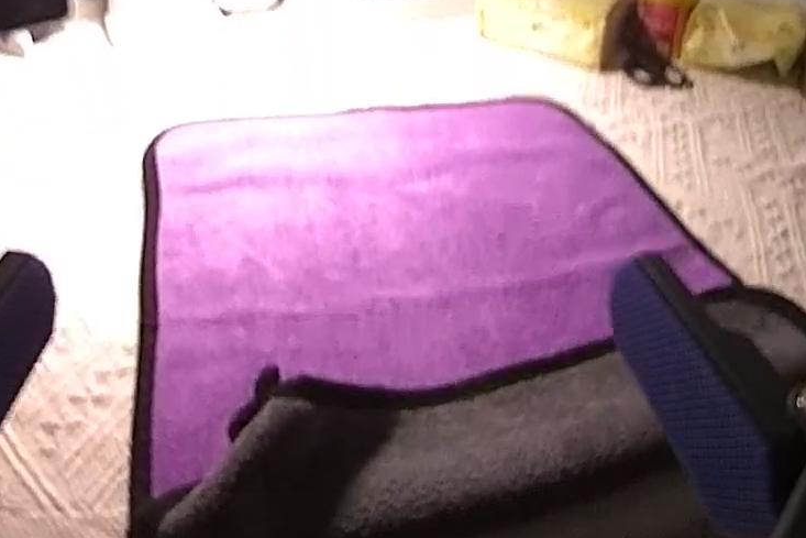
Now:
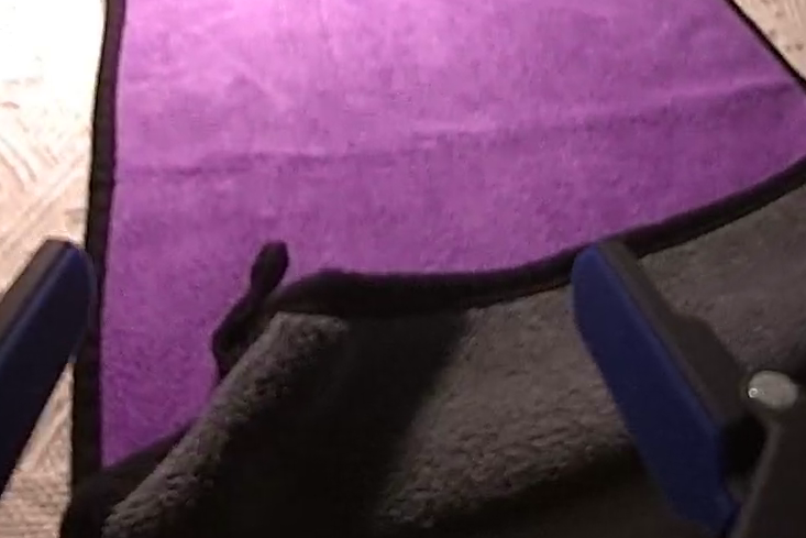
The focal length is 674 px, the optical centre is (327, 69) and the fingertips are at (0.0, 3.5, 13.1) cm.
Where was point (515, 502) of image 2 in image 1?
[425, 525]
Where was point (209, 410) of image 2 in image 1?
[228, 453]
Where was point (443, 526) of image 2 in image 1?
out of view
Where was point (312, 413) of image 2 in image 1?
[292, 459]
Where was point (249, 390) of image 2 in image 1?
[252, 440]
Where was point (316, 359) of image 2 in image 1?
[295, 423]
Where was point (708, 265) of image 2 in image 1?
[585, 383]
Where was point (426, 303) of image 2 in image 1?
[373, 402]
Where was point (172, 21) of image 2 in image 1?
[196, 214]
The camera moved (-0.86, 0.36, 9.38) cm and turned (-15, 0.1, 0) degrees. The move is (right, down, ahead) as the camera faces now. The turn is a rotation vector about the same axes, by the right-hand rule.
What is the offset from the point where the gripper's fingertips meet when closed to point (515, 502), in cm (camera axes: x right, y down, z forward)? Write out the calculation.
Match in image 1: (425, 525)
Lens distortion: too large to triangulate
Depth ~ 11.8 cm
Right of the camera ~ 4.0 cm
Down from the camera ~ 9.2 cm
Offset = (right, down, depth) - fingertips = (4.0, 9.2, 11.8) - (0.0, 3.5, 13.1) = (4.0, 5.7, -1.3) cm
Would the fingertips close on that exact spot? no
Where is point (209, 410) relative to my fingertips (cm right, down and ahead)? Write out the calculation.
Match in image 1: (228, 453)
Lens distortion: too large to triangulate
Depth ~ 11.5 cm
Right of the camera ~ -2.2 cm
Down from the camera ~ 6.5 cm
Offset = (right, down, depth) - fingertips = (-2.2, 6.5, 11.5) - (0.0, 3.5, 13.1) = (-2.2, 3.0, -1.6) cm
Would the fingertips close on that exact spot? no
